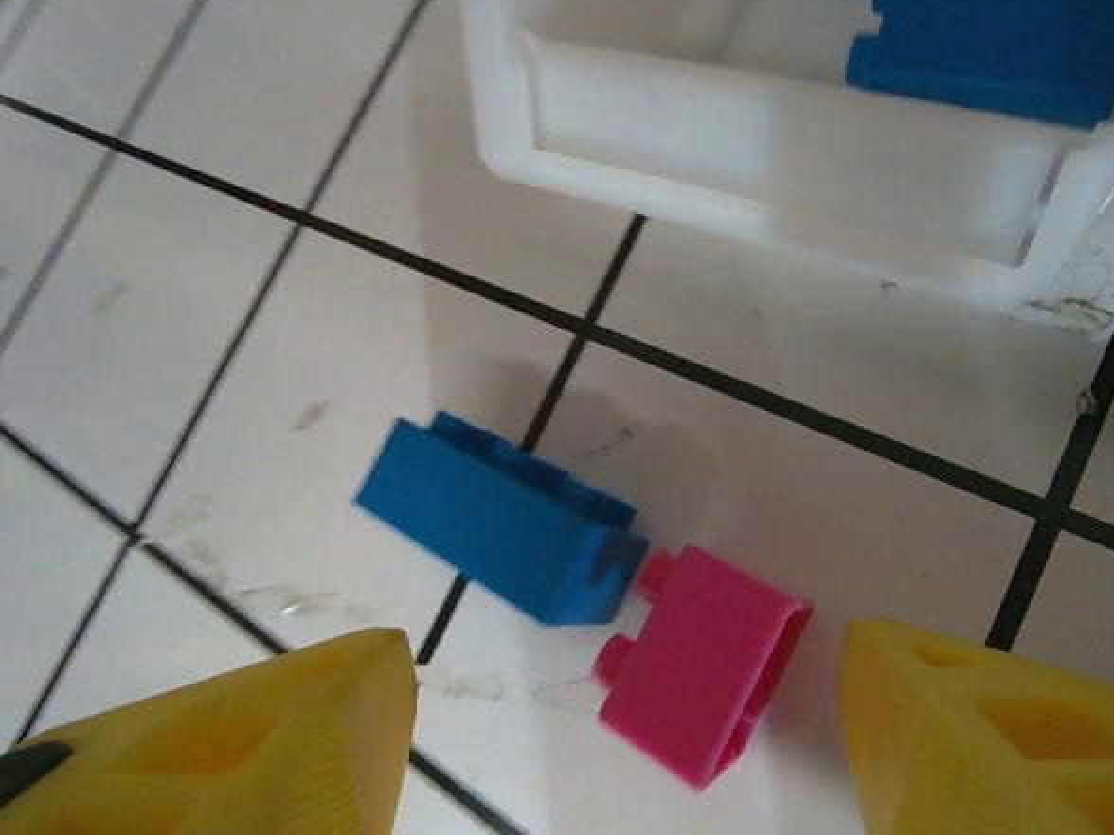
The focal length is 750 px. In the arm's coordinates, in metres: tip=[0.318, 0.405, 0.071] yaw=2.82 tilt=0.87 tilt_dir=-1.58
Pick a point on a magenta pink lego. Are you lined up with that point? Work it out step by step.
Magenta pink lego: pixel (692, 684)
Spot straight below the gripper: (678, 663)
Offset right in the image ≈ 0.002 m
Offset up in the image ≈ -0.003 m
Image right, in the arm's axes = (cos(yaw), sin(yaw)) = (cos(2.82), sin(2.82)) = (-0.949, 0.316)
Image up, in the arm's axes = (-sin(yaw), cos(yaw)) = (-0.316, -0.949)
Move = offset right × image right + offset up × image up = 0.002 × (-0.949, 0.316) + (-0.003) × (-0.316, -0.949) = (-0.001, 0.003) m
Target = tip + move = (0.318, 0.405) + (-0.001, 0.003) = (0.317, 0.408) m
Distance to move = √((-0.001)² + 0.003²) = 0.003 m
Lined up (within 0.02 m)? 0.003 < 0.02, so yes
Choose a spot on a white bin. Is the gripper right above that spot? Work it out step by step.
White bin: pixel (658, 67)
Spot straight below the gripper: (678, 663)
Offset right in the image ≈ 0.008 m (as if seen from straight overhead; perspective puts the point's pixel left of the landing spot)
Offset up in the image ≈ 0.097 m
Image right, in the arm's axes = (cos(yaw), sin(yaw)) = (cos(2.82), sin(2.82)) = (-0.949, 0.316)
Image up, in the arm's axes = (-sin(yaw), cos(yaw)) = (-0.316, -0.949)
Move = offset right × image right + offset up × image up = 0.008 × (-0.949, 0.316) + 0.097 × (-0.316, -0.949) = (-0.038, -0.090) m
Target = tip + move = (0.318, 0.405) + (-0.038, -0.090) = (0.280, 0.315) m
Distance to move = √((-0.038)² + (-0.090)²) = 0.098 m
Lined up (within 0.02 m)? 0.098 ≥ 0.02, so no
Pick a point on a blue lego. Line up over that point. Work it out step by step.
Blue lego: pixel (520, 527)
Spot straight below the gripper: (678, 663)
Offset right in the image ≈ -0.027 m
Offset up in the image ≈ 0.024 m
Image right, in the arm's axes = (cos(yaw), sin(yaw)) = (cos(2.82), sin(2.82)) = (-0.949, 0.316)
Image up, in the arm's axes = (-sin(yaw), cos(yaw)) = (-0.316, -0.949)
Move = offset right × image right + offset up × image up = -0.027 × (-0.949, 0.316) + 0.024 × (-0.316, -0.949) = (0.018, -0.031) m
Target = tip + move = (0.318, 0.405) + (0.018, -0.031) = (0.336, 0.374) m
Distance to move = √(0.018² + (-0.031)²) = 0.036 m
Already lined up (within 0.02 m)? 0.036 ≥ 0.02, so no
